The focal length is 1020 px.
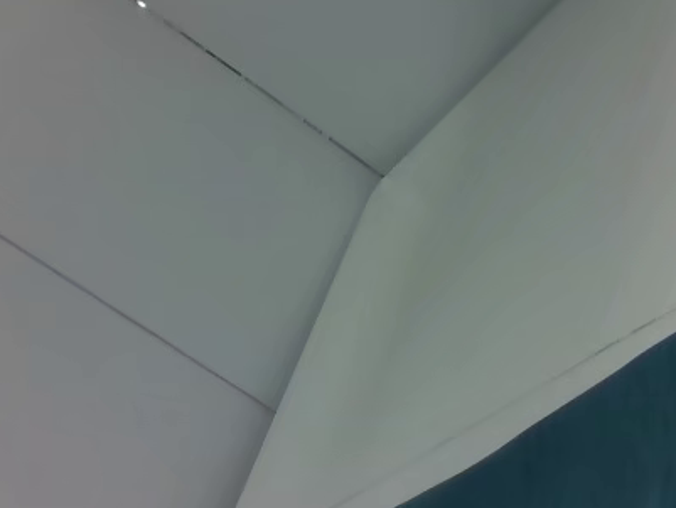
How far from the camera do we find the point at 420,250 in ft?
3.330

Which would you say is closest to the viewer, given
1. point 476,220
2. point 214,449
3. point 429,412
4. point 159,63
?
point 429,412

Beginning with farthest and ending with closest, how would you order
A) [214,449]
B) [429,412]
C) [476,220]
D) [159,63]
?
[159,63] > [214,449] > [476,220] > [429,412]

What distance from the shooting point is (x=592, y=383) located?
56.1cm

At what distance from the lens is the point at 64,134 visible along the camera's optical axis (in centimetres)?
115.0

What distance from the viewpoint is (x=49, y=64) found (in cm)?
117.4

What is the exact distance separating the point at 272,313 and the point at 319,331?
0.196ft

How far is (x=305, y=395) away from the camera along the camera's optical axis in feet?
3.524

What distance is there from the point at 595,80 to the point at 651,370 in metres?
0.401

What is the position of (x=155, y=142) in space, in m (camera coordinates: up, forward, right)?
(0.132, 1.204, -0.216)

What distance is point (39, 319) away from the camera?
1.047 m

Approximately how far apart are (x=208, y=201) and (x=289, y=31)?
0.737 feet

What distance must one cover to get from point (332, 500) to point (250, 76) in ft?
2.092

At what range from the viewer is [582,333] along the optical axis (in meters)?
0.605

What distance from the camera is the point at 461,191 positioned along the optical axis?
1017mm

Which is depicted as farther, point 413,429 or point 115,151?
point 115,151

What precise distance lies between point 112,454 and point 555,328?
0.551m

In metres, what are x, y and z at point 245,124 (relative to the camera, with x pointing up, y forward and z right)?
(0.164, 1.281, -0.117)

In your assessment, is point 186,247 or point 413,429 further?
point 186,247

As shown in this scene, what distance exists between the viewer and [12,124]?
3.684ft

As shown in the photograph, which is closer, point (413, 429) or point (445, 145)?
point (413, 429)

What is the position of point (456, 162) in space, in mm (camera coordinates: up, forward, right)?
(98, 1101, 127)

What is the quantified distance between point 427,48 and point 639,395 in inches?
29.15
